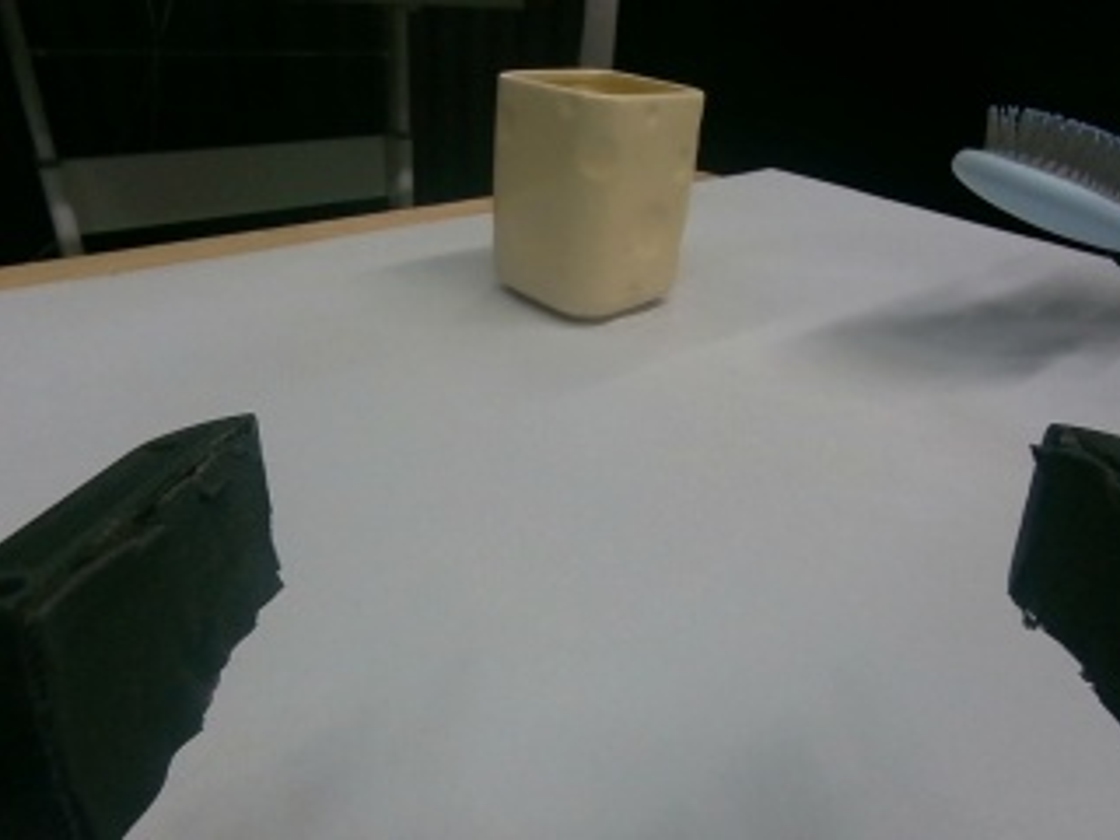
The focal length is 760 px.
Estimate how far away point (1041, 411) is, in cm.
35.1
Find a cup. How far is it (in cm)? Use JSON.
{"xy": [593, 127], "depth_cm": 34.4}
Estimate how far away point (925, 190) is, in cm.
85.6
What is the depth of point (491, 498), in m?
0.262
